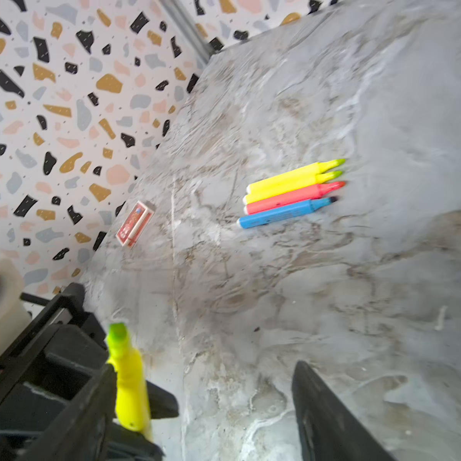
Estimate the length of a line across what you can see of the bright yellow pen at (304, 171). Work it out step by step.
Real size ≈ 12.1 cm
Opposite edges: (246, 189), (344, 160)
Size in the image = sqrt((344 - 246)^2 + (189 - 160)^2) = 102 px
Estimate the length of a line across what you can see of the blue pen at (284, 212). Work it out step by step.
Real size ≈ 11.7 cm
Opposite edges: (239, 224), (336, 199)
Size in the image = sqrt((336 - 239)^2 + (224 - 199)^2) = 100 px
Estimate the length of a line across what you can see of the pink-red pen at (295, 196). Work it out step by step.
Real size ≈ 11.8 cm
Opposite edges: (244, 208), (343, 185)
Size in the image = sqrt((343 - 244)^2 + (208 - 185)^2) = 102 px
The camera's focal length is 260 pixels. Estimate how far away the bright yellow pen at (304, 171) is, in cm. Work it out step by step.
Depth = focal length * real size / size in the image = 260 * 12.1 / 102 = 30.8 cm
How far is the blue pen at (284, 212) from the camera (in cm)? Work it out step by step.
Depth = focal length * real size / size in the image = 260 * 11.7 / 100 = 30.4 cm
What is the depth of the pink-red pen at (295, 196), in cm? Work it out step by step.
Depth = focal length * real size / size in the image = 260 * 11.8 / 102 = 30.1 cm
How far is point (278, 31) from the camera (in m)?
0.53
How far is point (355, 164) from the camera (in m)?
0.28
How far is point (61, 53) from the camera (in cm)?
57.8
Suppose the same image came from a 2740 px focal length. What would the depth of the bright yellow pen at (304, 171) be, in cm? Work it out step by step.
Depth = focal length * real size / size in the image = 2740 * 12.1 / 102 = 325.0 cm
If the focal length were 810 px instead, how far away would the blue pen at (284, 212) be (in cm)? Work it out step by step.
Depth = focal length * real size / size in the image = 810 * 11.7 / 100 = 94.8 cm
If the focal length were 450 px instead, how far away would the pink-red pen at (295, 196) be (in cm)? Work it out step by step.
Depth = focal length * real size / size in the image = 450 * 11.8 / 102 = 52.1 cm
